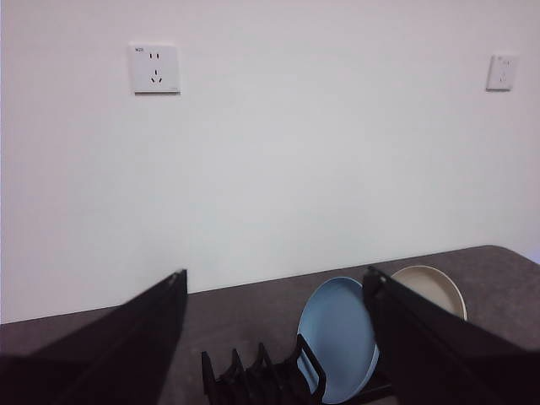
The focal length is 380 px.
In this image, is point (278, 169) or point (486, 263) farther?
point (486, 263)

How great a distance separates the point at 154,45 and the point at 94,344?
753 millimetres

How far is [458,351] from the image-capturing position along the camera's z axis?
0.262 ft

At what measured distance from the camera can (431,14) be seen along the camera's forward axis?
0.880 m

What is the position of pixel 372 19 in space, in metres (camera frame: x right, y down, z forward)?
(0.209, -0.402, 0.843)

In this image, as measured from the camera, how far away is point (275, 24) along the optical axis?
786 millimetres

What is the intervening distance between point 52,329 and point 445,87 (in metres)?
1.046

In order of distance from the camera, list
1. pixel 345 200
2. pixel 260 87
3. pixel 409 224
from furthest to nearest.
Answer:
pixel 409 224 > pixel 345 200 > pixel 260 87

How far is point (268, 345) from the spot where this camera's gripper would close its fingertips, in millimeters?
679

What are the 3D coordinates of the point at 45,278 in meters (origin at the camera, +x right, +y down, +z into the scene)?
(-0.487, 0.160, 0.814)

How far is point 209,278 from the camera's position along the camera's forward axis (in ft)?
3.078

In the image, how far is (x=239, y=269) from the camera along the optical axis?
0.955 meters

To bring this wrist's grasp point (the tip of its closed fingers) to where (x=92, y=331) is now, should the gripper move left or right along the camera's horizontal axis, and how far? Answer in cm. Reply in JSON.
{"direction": "left", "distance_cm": 4.3}

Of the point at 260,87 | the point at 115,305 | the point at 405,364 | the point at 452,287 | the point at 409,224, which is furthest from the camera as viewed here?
the point at 409,224

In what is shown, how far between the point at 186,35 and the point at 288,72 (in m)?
0.219

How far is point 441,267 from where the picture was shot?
1.045m

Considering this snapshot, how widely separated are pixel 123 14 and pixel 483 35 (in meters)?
0.819

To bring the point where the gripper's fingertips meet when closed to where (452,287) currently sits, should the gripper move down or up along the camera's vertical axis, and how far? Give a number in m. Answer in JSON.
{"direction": "down", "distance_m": 0.117}

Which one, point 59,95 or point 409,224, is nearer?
point 59,95

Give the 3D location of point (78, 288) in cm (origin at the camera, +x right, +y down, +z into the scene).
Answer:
(-43.4, 18.6, 84.2)

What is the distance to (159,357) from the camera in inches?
4.20

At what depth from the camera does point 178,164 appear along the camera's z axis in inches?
32.32

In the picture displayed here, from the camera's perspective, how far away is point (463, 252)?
44.06 inches

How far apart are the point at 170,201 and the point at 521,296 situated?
853mm

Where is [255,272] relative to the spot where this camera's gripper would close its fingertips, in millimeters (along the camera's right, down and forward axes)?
(-55, 148, 839)

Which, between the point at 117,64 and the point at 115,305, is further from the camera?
the point at 115,305

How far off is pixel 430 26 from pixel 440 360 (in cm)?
97.1
